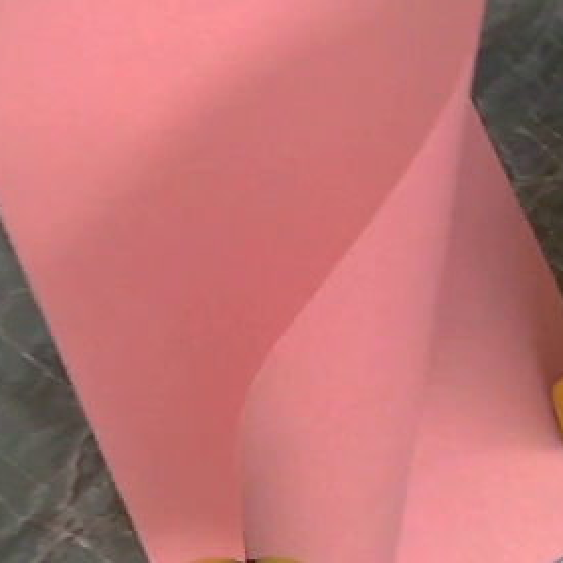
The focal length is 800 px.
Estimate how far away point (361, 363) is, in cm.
14.8
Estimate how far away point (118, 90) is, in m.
0.15
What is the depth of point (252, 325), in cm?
14.7
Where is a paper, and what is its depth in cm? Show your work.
Position in the image: (201, 29)
Edge pixels: (24, 267), (470, 73)
Size in the image = sqrt((470 - 24)^2 + (267 - 73)^2) = 486 px
Real size: about 9.5 cm
Depth = focal length * real size / size in the image = 800 * 9.5 / 486 = 15.6 cm
